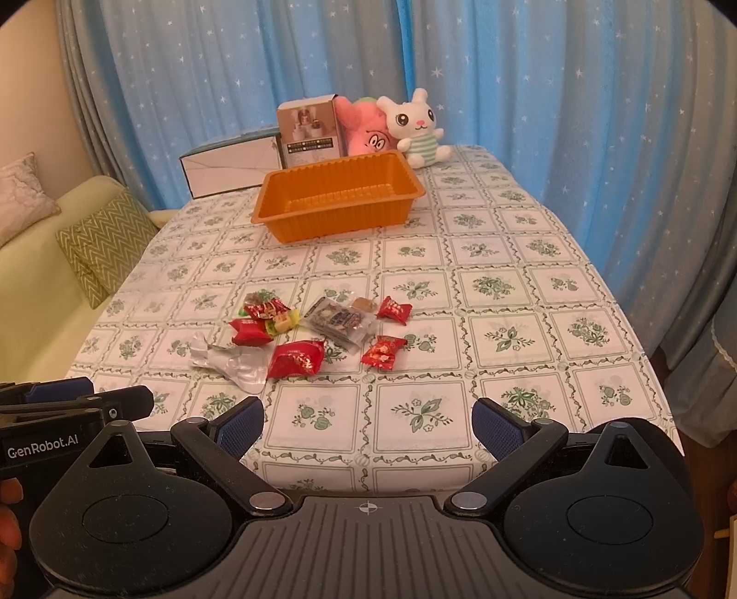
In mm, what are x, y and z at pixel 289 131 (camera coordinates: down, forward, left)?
(-436, 707, 183)

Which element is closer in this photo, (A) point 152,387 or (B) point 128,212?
(A) point 152,387

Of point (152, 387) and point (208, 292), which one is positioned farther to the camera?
point (208, 292)

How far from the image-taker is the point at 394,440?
29.0 centimetres

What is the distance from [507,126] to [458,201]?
486 mm

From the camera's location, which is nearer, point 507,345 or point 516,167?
point 507,345

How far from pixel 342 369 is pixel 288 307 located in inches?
5.15

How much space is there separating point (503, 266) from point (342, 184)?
37.5 centimetres

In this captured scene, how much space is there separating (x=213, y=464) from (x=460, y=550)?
54mm

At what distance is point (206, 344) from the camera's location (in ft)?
1.226

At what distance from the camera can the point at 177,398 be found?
348 mm

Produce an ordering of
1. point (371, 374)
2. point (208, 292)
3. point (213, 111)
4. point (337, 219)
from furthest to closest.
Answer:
point (213, 111), point (337, 219), point (208, 292), point (371, 374)

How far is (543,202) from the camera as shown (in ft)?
3.165

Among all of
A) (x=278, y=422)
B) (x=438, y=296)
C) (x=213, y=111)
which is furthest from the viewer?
(x=213, y=111)

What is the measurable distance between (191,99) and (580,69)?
1.300m

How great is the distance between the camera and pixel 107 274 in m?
1.082

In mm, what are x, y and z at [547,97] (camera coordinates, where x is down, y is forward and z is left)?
(-622, 727, -508)

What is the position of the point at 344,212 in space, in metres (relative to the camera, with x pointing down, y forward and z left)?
(-0.163, 0.511, 0.035)

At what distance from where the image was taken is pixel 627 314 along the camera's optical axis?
3.576 feet

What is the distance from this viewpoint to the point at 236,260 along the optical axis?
1.787 ft

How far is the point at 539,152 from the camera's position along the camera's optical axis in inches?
33.79

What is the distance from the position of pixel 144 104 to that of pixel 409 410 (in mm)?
1571

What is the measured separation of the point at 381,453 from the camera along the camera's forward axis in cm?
28.2
